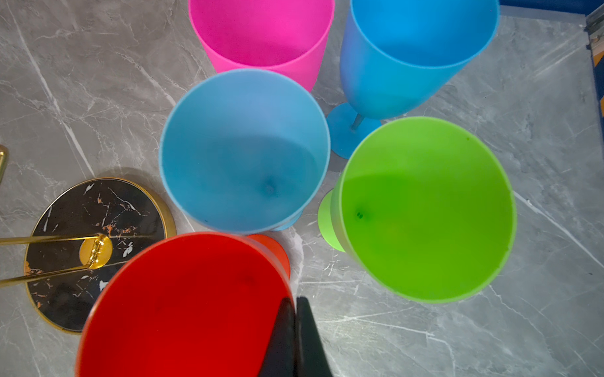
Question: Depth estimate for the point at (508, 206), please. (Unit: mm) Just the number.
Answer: 111

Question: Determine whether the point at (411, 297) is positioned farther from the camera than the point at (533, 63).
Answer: No.

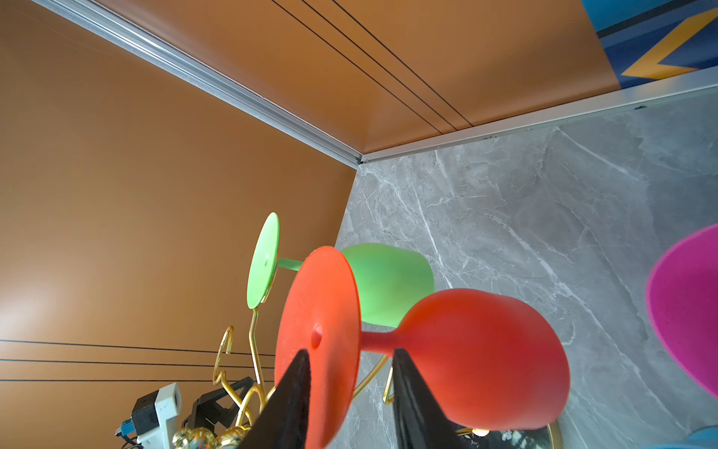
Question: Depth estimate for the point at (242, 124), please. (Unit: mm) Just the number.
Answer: 676

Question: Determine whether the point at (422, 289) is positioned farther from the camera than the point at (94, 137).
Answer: No.

